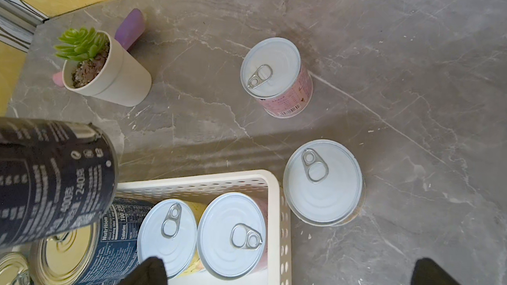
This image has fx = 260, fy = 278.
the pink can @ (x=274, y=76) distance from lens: 0.31 metres
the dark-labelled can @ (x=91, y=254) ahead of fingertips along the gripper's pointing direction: 0.10 metres
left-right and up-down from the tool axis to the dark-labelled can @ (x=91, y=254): left by 0.18 metres; down by 0.12 metres
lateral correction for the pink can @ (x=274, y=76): left
